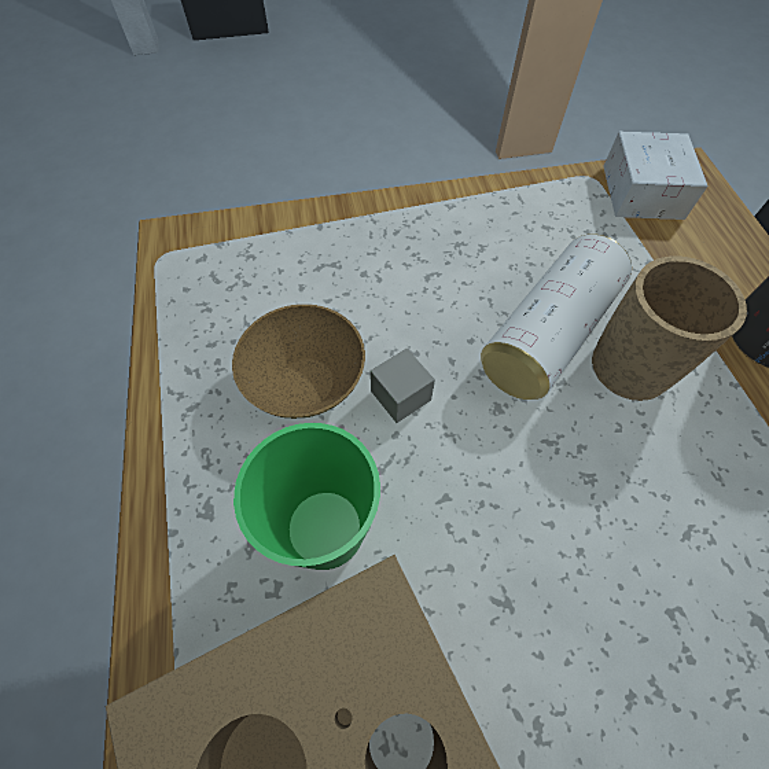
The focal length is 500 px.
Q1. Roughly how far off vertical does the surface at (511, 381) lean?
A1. 0°

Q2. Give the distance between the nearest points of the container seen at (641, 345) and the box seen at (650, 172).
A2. 128 millimeters

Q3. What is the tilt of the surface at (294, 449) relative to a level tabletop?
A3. 82°

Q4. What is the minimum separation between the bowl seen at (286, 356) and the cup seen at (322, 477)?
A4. 33 millimeters

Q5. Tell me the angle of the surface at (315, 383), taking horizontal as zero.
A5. 0°

